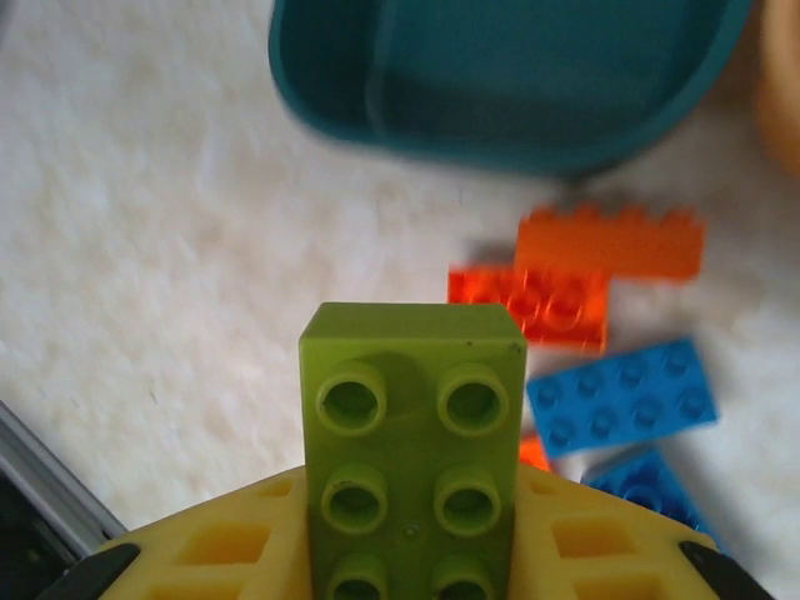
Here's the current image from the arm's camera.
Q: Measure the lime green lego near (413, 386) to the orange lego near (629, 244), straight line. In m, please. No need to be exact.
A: 0.14 m
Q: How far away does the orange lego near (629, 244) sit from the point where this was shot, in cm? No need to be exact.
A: 17 cm
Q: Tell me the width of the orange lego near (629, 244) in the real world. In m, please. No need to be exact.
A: 0.02 m
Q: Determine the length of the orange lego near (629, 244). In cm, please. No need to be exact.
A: 6 cm
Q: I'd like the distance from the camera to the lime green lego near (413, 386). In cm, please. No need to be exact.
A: 7 cm
